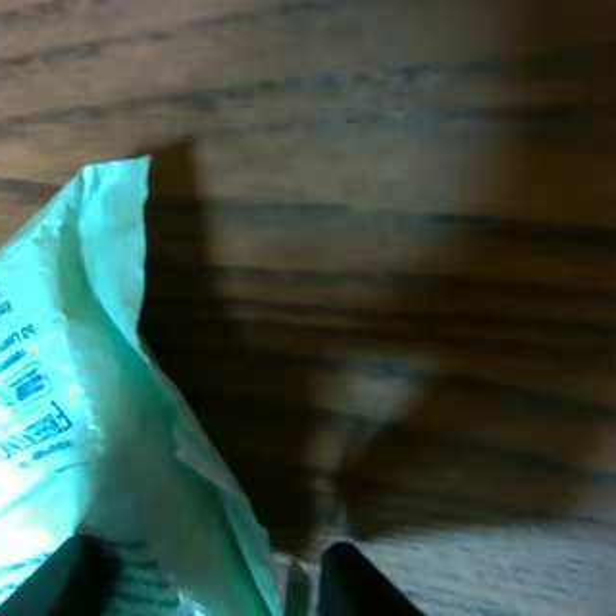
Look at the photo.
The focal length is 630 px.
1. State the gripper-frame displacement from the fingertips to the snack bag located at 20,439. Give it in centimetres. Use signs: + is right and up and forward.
(-2.9, +2.1, +0.4)
